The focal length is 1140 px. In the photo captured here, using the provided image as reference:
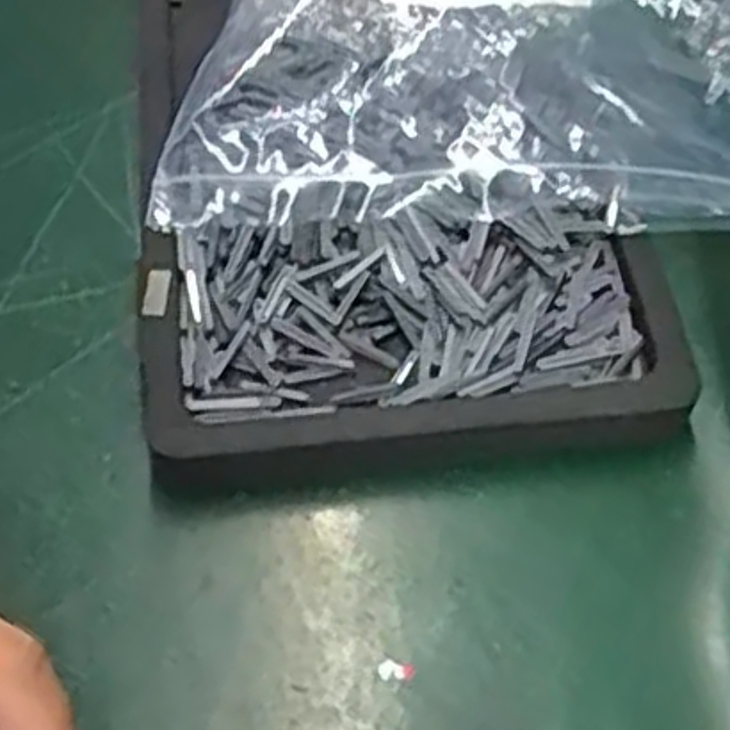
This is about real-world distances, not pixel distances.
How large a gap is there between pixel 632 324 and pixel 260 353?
0.360 feet

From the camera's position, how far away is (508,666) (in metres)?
0.297

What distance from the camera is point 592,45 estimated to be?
1.255 feet

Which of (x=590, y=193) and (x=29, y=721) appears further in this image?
(x=590, y=193)

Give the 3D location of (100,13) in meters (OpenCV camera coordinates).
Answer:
(-0.098, -0.131, 0.419)

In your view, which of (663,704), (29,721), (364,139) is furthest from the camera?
(364,139)

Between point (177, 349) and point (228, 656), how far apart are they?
8.6 centimetres

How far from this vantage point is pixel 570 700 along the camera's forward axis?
0.961 ft

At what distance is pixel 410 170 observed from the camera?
1.151ft

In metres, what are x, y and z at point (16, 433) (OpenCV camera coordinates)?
(-0.100, 0.019, 0.331)

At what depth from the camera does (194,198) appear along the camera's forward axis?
349mm

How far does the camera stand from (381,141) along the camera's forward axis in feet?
1.182

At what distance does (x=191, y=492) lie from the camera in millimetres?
321

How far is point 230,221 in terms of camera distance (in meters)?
0.345

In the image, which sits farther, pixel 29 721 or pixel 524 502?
pixel 524 502

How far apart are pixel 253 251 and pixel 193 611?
0.351 ft

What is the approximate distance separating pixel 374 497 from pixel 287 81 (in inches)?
5.81

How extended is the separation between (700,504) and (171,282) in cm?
16.4

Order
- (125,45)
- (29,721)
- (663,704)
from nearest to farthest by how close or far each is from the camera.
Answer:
1. (29,721)
2. (663,704)
3. (125,45)

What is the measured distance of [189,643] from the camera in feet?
0.984

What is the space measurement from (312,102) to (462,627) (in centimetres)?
17.5

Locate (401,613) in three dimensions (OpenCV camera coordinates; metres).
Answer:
(0.010, 0.065, 0.302)

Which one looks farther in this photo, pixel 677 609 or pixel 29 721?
pixel 677 609
